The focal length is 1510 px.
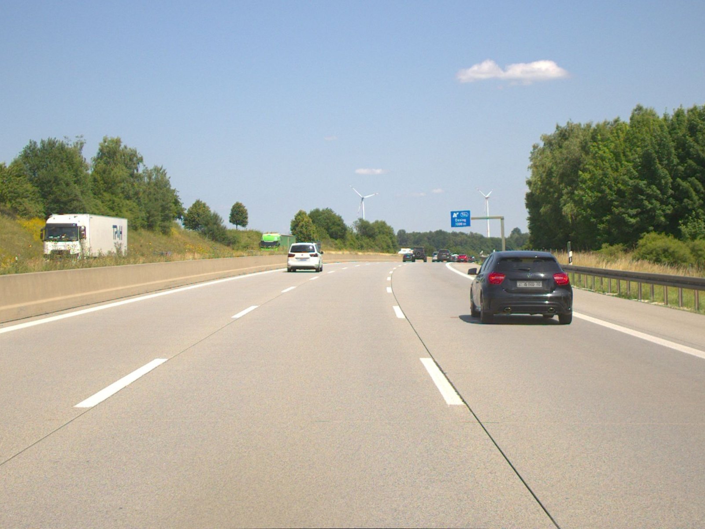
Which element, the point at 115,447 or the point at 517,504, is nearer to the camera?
the point at 517,504

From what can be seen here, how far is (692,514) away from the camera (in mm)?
8650

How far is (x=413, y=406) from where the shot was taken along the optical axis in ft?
46.6

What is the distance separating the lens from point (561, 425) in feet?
42.2

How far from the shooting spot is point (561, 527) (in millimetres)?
8256

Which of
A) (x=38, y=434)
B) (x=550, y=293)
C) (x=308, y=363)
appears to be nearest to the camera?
(x=38, y=434)

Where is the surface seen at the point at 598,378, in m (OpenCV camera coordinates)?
(2.82, 1.30, 17.33)

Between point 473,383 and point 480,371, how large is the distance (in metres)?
1.48

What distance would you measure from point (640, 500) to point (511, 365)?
32.9 ft

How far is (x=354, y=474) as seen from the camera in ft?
33.2

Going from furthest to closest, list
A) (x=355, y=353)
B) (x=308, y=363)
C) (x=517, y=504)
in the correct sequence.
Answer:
(x=355, y=353)
(x=308, y=363)
(x=517, y=504)

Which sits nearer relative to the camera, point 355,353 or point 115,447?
point 115,447

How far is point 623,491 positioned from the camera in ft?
30.8

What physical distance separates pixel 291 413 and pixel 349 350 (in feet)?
26.3

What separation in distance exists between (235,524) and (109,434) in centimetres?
401

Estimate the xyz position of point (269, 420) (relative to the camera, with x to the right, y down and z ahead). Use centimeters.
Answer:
(-72, 133, 1303)

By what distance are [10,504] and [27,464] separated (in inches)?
60.2

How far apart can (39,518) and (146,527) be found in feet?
2.28

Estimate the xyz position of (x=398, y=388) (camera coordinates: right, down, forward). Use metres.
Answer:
(0.49, 1.30, 15.91)

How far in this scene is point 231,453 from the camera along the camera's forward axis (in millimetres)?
11008

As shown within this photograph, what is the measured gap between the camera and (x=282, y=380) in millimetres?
16873

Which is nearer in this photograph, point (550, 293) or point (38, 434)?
point (38, 434)

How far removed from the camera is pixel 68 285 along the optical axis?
113 ft
